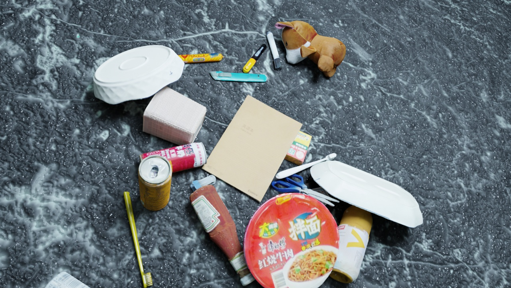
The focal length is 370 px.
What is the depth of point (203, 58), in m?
0.928
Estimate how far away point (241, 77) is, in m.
0.945
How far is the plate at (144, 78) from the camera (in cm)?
80.9
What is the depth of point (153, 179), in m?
0.663
